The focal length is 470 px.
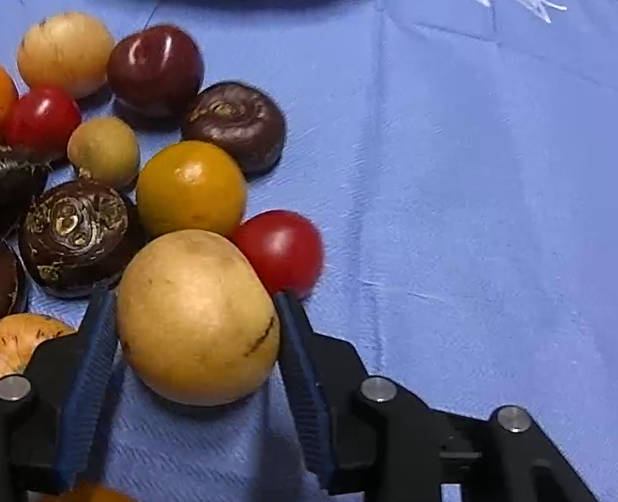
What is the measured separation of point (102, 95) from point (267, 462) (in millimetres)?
170

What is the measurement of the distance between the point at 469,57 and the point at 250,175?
16.4 centimetres

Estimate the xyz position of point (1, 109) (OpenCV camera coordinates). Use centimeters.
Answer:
(-12.1, -5.5, 15.0)

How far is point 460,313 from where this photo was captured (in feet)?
0.569

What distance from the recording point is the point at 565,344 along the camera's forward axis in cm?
17.5

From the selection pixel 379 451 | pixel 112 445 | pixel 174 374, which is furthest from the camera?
pixel 112 445

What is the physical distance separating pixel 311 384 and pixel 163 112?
0.429ft

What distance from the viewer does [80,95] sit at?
173mm

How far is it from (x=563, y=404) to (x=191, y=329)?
153 mm

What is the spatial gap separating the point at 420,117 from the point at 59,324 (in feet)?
0.601

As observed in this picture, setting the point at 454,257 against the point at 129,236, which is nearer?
the point at 129,236

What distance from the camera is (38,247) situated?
5.25 inches

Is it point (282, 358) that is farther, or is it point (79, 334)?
point (282, 358)

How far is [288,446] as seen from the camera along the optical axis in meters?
0.140

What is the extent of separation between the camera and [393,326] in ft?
0.545

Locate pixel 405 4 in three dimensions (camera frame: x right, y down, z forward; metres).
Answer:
(0.071, -0.155, 0.271)

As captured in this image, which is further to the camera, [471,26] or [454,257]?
[471,26]

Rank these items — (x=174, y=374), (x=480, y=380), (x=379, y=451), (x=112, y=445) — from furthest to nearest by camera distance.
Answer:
(x=480, y=380)
(x=112, y=445)
(x=174, y=374)
(x=379, y=451)

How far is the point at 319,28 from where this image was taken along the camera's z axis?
241 millimetres

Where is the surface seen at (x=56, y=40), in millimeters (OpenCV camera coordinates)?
(-99, -85, 154)

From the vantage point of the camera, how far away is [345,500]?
134 millimetres

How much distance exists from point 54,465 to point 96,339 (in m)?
0.035

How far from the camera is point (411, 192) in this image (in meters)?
0.196
